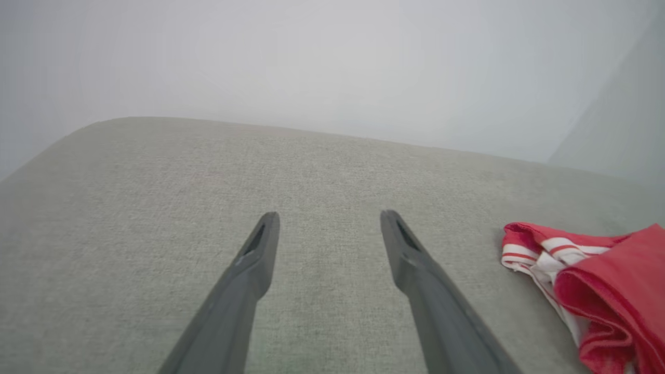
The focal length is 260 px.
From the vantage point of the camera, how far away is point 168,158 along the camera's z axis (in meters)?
0.27

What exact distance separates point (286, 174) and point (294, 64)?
10.95 inches

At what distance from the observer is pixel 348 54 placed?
457 mm

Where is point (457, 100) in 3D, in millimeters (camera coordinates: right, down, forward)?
(274, -164, 529)

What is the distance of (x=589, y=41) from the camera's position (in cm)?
47.5

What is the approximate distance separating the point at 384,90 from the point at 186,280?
0.46 metres

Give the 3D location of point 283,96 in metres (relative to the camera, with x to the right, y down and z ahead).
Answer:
(-0.085, -0.159, 0.492)

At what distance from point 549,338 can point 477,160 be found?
0.23m

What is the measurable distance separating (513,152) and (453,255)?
56.1cm

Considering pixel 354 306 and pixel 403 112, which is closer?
pixel 354 306

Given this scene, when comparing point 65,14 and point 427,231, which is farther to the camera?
point 65,14

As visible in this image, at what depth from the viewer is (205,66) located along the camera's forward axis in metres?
0.44

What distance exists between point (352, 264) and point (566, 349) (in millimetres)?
158

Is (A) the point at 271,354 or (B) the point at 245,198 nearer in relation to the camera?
(A) the point at 271,354

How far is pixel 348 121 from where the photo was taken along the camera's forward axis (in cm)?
53.5

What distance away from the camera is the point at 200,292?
0.16 metres

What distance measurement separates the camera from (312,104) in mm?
507

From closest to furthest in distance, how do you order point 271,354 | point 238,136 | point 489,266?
point 271,354 < point 489,266 < point 238,136

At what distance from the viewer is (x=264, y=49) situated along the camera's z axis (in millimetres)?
438

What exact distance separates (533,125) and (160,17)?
2.572 feet

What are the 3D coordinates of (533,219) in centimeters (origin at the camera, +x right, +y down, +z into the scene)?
(21.3, 4.3, 25.4)

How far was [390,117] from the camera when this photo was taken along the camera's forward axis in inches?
21.21

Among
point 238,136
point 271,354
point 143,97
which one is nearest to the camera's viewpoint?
point 271,354
